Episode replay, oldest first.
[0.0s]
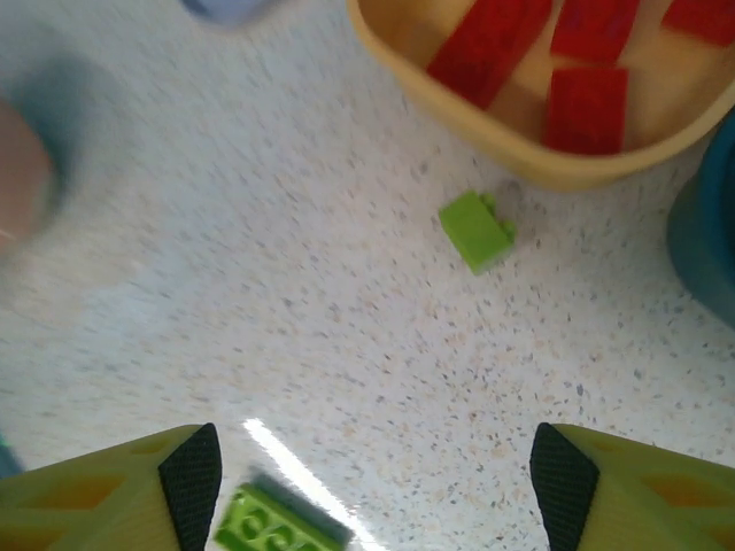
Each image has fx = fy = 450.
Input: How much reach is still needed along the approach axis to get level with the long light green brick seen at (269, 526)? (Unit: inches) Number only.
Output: 3.2
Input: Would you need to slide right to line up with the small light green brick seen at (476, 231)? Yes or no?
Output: yes
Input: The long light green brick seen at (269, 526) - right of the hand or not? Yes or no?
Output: no
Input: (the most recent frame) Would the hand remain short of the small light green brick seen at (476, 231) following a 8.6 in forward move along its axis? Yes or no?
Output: no
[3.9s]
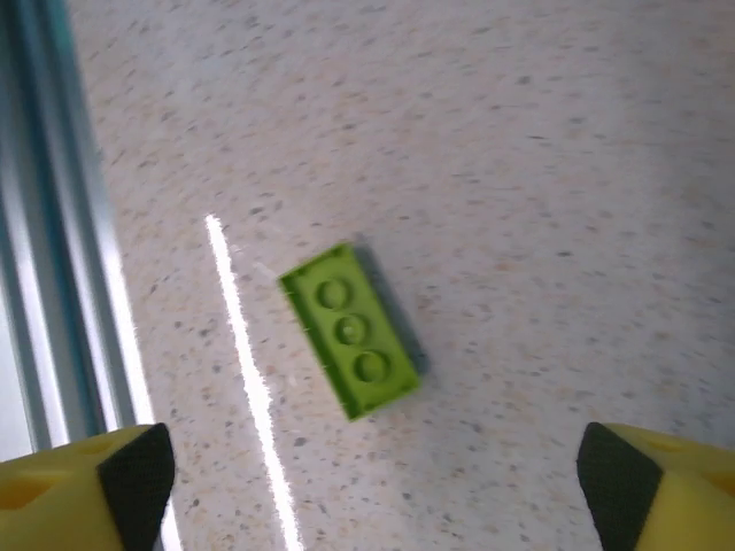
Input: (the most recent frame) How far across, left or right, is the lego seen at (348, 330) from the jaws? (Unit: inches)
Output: left: 0.4
